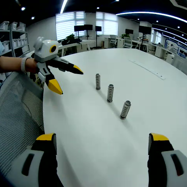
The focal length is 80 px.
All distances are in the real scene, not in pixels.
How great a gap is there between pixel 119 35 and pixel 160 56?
291.8cm

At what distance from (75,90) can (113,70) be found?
0.757ft

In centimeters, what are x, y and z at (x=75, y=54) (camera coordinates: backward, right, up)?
(-72.8, -18.7, 37.6)

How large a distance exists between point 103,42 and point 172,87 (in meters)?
4.89

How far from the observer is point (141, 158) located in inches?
4.48

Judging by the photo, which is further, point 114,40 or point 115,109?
point 114,40

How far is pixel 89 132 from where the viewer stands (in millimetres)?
182

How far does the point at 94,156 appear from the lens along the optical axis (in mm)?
136

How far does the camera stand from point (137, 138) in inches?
6.05

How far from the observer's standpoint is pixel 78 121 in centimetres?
20.6

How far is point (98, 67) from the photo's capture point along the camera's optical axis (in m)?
0.45

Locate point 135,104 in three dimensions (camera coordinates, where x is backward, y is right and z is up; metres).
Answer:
(-0.233, 0.131, -0.035)

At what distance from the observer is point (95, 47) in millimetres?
4277

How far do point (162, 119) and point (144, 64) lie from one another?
46.3 centimetres

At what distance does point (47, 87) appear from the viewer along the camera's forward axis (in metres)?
0.34

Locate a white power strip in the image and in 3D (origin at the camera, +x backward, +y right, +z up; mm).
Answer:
[147,69], at (-425, 339, 155)

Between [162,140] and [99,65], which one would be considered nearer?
[162,140]

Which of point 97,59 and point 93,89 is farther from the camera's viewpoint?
point 97,59
